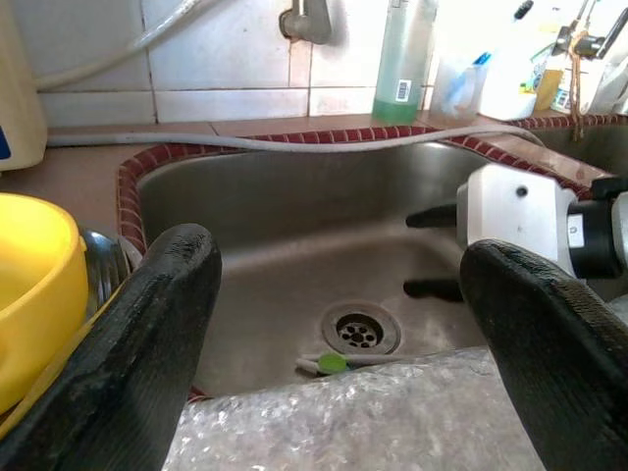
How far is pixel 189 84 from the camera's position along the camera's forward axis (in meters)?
0.452

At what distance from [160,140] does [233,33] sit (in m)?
0.155

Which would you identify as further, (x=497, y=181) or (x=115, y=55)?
(x=115, y=55)

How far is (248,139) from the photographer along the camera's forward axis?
1.393ft

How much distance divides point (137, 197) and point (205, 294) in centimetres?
26.9

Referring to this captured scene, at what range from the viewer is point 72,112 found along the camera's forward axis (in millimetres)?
413

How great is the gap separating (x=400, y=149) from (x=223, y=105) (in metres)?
0.227

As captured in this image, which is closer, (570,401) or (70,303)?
(570,401)

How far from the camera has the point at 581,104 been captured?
680 millimetres

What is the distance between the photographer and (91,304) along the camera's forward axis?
16.6 centimetres

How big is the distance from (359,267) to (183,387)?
1.478 ft

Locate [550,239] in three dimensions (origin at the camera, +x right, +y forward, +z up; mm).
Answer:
(125, 207, -4)

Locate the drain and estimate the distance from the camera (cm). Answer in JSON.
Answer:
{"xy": [360, 331], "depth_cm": 43.4}

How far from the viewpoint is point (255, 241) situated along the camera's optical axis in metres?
0.483

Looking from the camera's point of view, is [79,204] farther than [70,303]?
Yes

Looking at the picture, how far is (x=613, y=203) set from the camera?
0.217 m

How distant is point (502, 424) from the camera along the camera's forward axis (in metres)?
0.128

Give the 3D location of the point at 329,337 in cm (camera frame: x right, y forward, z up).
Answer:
(1.4, 41.9, -11.1)
